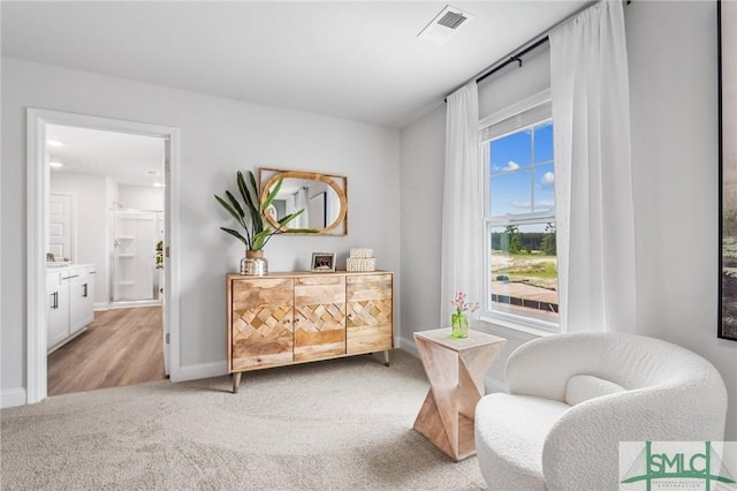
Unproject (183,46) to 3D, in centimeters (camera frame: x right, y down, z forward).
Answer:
(-125, -135, 236)

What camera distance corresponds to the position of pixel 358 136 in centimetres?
377

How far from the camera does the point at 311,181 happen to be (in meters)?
3.50

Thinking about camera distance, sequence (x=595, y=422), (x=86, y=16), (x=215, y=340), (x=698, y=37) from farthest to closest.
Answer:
1. (x=215, y=340)
2. (x=86, y=16)
3. (x=698, y=37)
4. (x=595, y=422)

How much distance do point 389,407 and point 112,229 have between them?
6637 mm

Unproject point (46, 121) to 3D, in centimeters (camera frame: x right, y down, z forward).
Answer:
(-244, -94, 263)

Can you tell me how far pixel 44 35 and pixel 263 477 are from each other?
9.82 feet

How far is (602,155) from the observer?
1855 mm

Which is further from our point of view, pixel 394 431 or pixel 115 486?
pixel 394 431

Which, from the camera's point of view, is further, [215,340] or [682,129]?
[215,340]

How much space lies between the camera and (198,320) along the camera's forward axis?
10.0ft

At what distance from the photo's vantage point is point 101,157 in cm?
498

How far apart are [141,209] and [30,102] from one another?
496 cm

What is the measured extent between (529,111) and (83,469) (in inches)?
134

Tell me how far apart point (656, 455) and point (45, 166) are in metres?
3.93

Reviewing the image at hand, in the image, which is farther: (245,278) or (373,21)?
(245,278)

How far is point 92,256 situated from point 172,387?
5014 mm

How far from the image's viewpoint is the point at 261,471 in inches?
69.0

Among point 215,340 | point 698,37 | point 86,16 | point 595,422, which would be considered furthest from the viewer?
point 215,340

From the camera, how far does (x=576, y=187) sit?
1967mm

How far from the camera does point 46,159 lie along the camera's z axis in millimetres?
2688

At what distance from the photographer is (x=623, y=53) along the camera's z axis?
180 cm

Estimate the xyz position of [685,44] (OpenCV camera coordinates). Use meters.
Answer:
(1.49, -0.94, 1.63)
